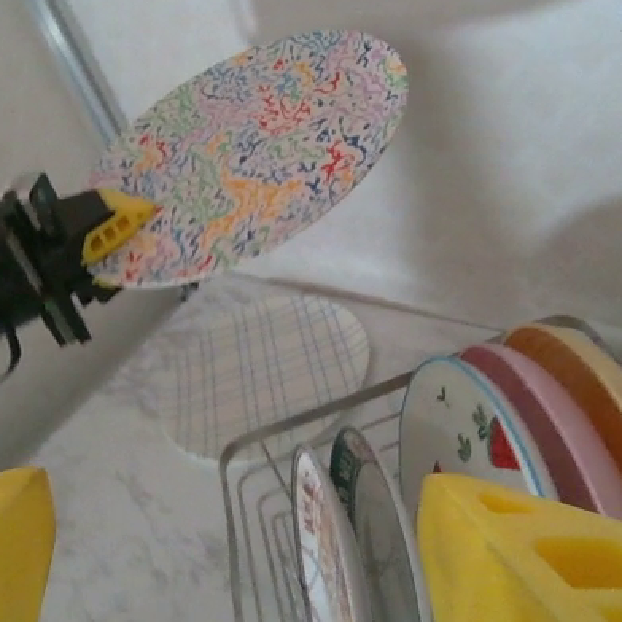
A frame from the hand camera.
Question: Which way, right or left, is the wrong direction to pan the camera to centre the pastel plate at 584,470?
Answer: left

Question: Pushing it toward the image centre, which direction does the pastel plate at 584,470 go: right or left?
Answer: left

